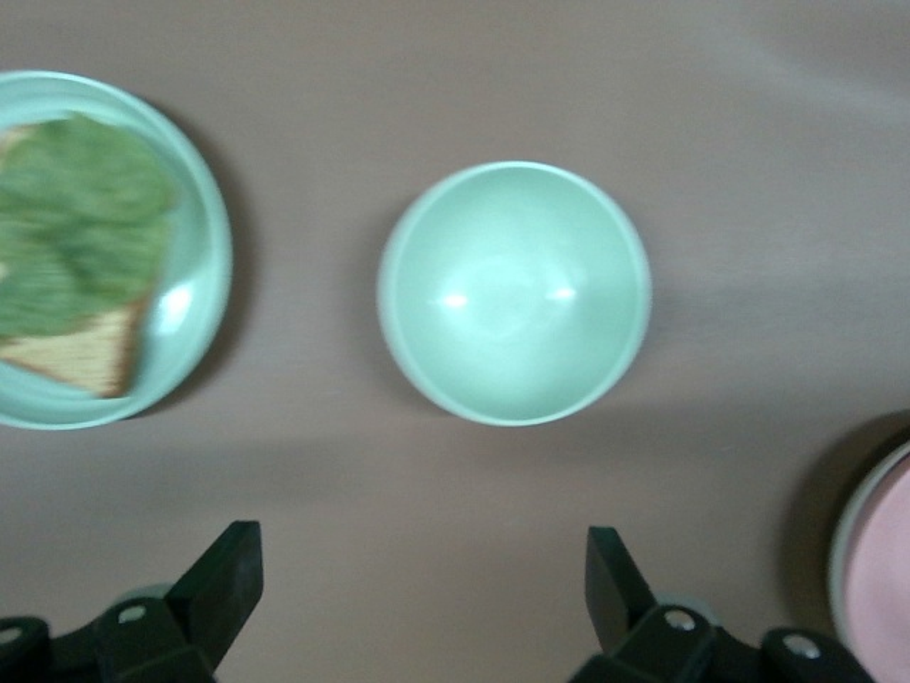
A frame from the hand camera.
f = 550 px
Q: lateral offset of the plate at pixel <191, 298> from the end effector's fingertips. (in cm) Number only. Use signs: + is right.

-14.7

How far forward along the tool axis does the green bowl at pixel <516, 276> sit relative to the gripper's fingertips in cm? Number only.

16.9

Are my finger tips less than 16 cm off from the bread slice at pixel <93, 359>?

No.

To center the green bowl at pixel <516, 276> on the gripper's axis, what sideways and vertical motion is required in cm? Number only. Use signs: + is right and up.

[4.4, 8.9]

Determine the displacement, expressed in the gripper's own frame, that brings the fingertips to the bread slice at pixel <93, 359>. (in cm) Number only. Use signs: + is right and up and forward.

[-19.7, 4.3, 14.9]

